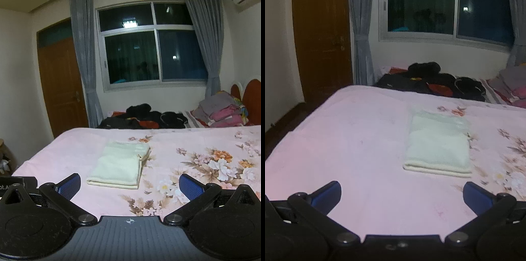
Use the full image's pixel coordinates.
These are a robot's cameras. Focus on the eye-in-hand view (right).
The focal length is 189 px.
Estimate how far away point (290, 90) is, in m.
2.368
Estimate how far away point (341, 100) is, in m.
0.791
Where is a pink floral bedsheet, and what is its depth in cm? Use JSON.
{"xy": [356, 143], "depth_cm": 56.1}
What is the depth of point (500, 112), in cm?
78.2
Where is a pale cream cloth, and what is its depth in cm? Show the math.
Position in the image: (437, 143)
Endpoints: (408, 138), (469, 148)
Span in the image = sqrt((469 - 408)^2 + (148 - 138)^2) = 62 px
Real span: about 19.4 cm
Distance = focal length * real span / span in the image = 189 * 19.4 / 62 = 59.1 cm
